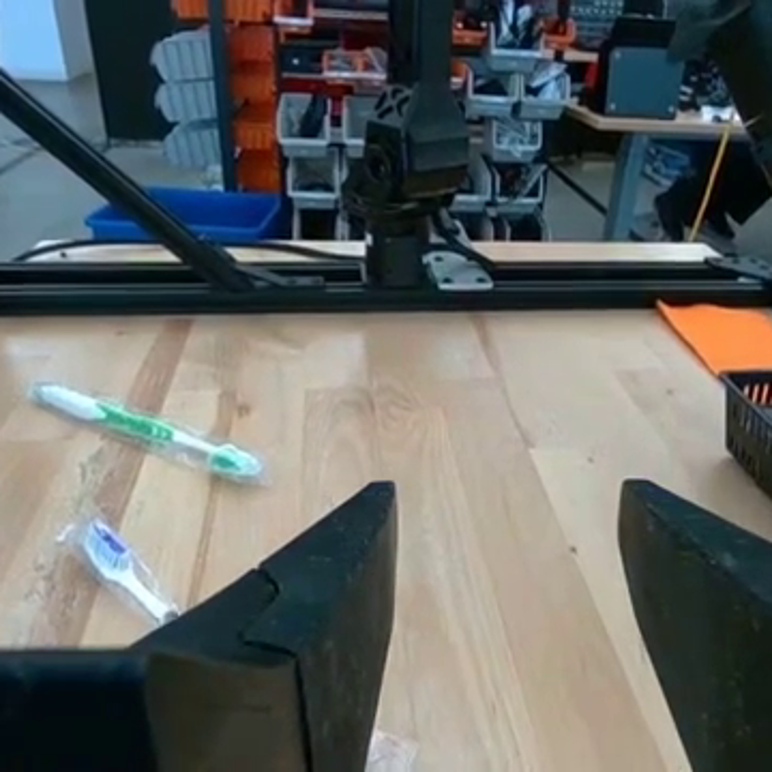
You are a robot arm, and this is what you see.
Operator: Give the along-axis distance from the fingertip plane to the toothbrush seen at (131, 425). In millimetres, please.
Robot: 296 millimetres
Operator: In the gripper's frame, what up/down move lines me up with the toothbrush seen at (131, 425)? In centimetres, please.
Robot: 11.6 centimetres down
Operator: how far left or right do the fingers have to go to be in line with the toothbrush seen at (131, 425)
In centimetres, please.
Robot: 20.1 centimetres left
